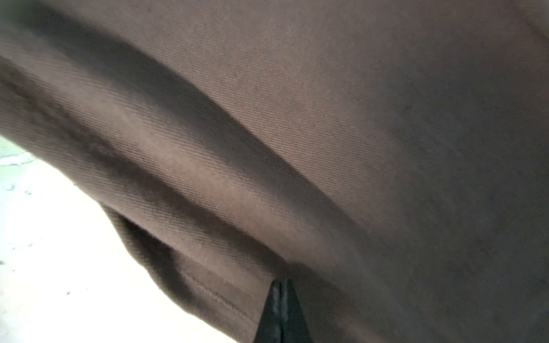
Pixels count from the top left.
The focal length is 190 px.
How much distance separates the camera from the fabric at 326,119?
About 4.1 inches
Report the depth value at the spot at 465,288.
About 4.3 inches
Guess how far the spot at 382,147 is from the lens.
About 4.2 inches
